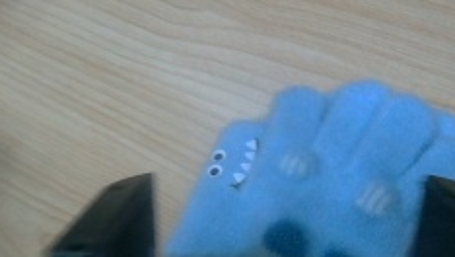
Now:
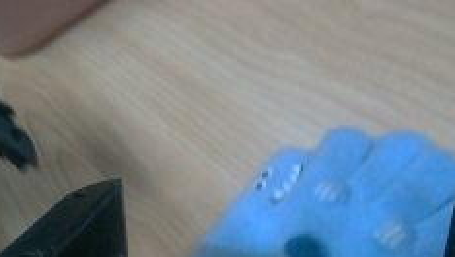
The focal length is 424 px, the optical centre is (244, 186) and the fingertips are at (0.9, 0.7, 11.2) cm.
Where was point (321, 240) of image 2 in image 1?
[301, 222]
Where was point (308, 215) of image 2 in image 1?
[279, 195]
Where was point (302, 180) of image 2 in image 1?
[261, 156]
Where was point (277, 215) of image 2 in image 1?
[244, 202]
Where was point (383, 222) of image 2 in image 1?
[363, 187]
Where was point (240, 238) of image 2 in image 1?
[209, 239]
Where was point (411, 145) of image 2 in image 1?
[369, 95]
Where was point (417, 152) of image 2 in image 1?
[378, 102]
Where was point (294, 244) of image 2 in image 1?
[274, 232]
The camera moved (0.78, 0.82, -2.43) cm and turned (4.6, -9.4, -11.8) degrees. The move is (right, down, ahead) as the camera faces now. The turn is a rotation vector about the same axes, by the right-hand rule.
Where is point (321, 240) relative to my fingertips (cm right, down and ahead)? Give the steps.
Same point in image 1: (301, 222)
Lens distortion: small
Corrected for the turn = (301, 222) rotated by (-4.6, 9.4, 11.8) degrees = (362, 277)
Disparity in x = 362 - 321 = 41 px
Pixels from centre = 362 - 244 = 118 px
Depth = (focal length × move right - pixels from centre × move ahead) / disparity = (424 × 0.78 - 118 × (-2.43)) / 41 = (330.72 - (-286.74)) / 41 = 617.46 / 41 = 15.1 cm
Right of the camera = (x - centre x) × depth / focal length = (321 - 244) × 15.1 / 424 = 2.7 cm
Down from the camera = (y - centre y) × depth / focal length = (240 - 186) × 15.1 / 424 = 1.9 cm
From the fingertips = (right, down, depth) - fingertips = (2.7, 1.9, 15.1) - (0.9, 0.7, 11.2) = (1.8, 1.2, 3.9) cm
Between the fingers? no
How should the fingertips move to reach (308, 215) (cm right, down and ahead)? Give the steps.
Same point in image 1: (279, 195)
Lens distortion: small
Corrected for the turn = (279, 195) rotated by (-4.6, 9.4, 11.8) degrees = (344, 244)
Disparity in x = 344 - 308 = 36 px
Pixels from centre = 344 - 244 = 100 px
Depth = (focal length × move right - pixels from centre × move ahead) / disparity = (424 × 0.78 - 100 × (-2.43)) / 36 = (330.72 - (-243)) / 36 = 573.72 / 36 = 15.9 cm
Right of the camera = (x - centre x) × depth / focal length = (308 - 244) × 15.9 / 424 = 2.4 cm
Down from the camera = (y - centre y) × depth / focal length = (215 - 186) × 15.9 / 424 = 1.1 cm
From the fingertips = (right, down, depth) - fingertips = (2.4, 1.1, 15.9) - (0.9, 0.7, 11.2) = (1.5, 0.4, 4.7) cm
Between the fingers? no
